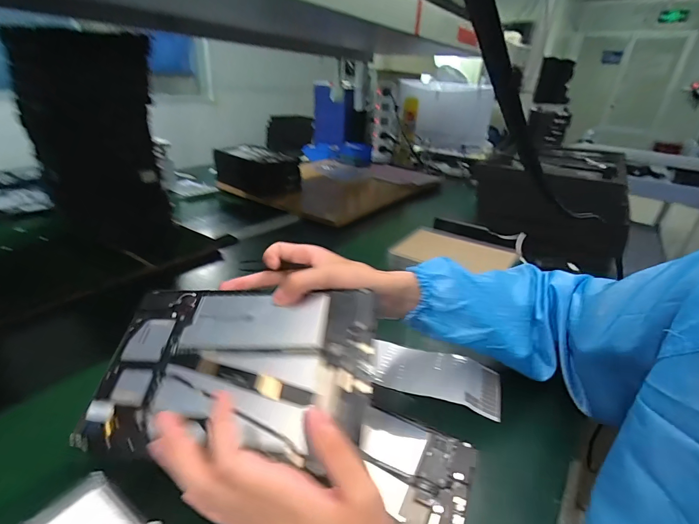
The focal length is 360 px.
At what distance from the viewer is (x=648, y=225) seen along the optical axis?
173.4 centimetres

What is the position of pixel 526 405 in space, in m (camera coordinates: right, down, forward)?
(0.212, 0.172, 0.430)

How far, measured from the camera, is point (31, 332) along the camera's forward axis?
543 millimetres

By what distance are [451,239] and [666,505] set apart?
560 millimetres

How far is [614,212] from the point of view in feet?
2.242

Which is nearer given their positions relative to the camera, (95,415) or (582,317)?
(95,415)

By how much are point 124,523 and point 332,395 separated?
175mm

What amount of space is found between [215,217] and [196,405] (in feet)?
2.359

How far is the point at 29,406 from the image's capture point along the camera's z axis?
1.301 feet

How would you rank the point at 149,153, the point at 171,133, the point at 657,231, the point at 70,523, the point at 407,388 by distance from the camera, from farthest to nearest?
the point at 171,133 > the point at 657,231 > the point at 149,153 > the point at 407,388 > the point at 70,523

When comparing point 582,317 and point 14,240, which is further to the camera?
point 14,240

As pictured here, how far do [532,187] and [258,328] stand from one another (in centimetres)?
61.9

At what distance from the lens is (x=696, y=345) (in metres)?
0.250

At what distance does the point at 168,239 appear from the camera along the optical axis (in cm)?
79.0

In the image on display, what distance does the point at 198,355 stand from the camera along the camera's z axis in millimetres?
319

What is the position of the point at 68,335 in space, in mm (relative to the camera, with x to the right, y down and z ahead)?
(-446, 117, 571)

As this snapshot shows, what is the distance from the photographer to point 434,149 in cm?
168.8

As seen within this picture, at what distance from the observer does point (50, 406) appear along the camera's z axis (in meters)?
0.403

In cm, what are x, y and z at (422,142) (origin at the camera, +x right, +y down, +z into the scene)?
(33.7, -54.8, 164.9)

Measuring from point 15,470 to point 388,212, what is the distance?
0.892m

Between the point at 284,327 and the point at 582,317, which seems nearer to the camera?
the point at 284,327

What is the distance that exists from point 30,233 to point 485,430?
2.990 feet

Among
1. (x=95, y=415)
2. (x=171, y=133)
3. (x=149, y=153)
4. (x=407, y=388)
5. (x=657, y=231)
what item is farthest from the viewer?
(x=171, y=133)
